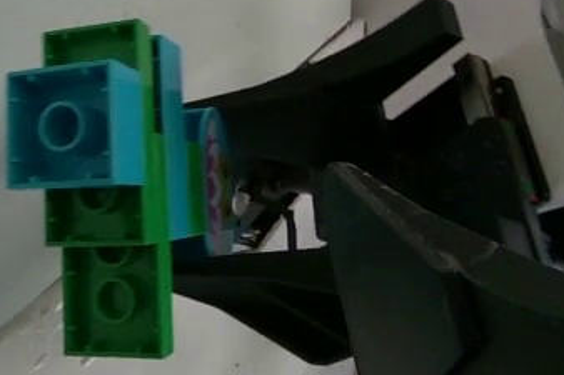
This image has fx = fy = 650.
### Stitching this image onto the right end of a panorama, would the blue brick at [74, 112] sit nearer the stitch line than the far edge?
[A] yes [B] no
A

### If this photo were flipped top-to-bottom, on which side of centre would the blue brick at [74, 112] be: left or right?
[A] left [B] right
A

